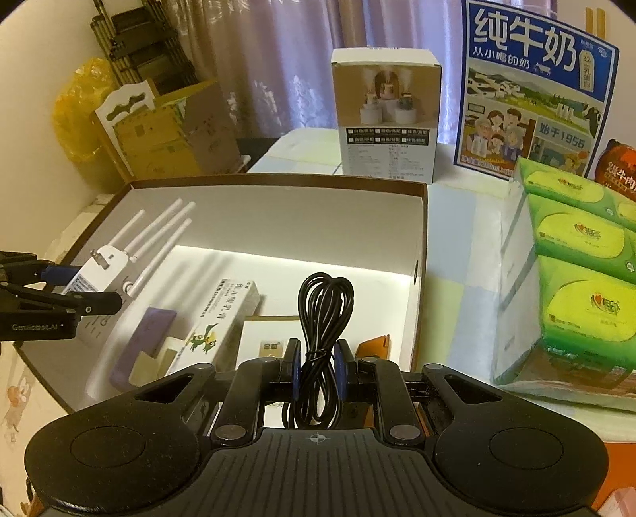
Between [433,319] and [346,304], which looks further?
[433,319]

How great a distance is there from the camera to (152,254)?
0.25 metres

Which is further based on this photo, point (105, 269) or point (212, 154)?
point (212, 154)

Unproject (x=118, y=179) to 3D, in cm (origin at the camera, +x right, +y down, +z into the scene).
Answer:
(-98.3, -46.6, 117.1)

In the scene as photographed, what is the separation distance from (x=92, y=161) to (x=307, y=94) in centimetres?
111.3

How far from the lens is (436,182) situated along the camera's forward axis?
1.332 feet

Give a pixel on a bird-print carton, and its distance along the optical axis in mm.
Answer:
(222, 318), 259 mm

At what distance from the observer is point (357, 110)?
33.2 centimetres

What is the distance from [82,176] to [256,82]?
1.05m

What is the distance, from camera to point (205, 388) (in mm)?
77

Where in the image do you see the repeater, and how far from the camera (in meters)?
[103, 262], 0.212 meters

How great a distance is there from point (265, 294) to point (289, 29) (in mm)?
1374

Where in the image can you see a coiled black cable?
[325,302]

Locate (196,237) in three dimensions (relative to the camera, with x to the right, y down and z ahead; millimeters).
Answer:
(-156, -49, 361)

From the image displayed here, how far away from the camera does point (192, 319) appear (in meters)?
0.31

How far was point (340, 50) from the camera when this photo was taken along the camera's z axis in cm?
31.6

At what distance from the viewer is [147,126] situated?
0.85 metres

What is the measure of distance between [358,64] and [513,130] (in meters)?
0.24

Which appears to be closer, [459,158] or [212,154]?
[459,158]

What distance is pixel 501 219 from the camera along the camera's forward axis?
13.39 inches
